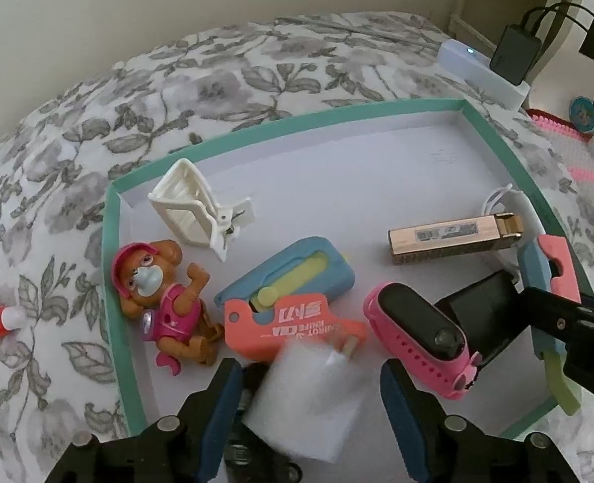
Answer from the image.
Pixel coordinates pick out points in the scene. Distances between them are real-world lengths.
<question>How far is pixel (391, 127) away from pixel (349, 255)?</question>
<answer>120 mm.</answer>
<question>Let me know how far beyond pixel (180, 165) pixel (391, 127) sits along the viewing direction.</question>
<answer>70 mm.</answer>
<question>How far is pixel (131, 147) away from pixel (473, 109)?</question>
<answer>297 mm.</answer>
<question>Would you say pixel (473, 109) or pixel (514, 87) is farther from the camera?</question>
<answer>Pixel (514, 87).</answer>
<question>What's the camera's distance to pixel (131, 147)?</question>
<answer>241 mm.</answer>
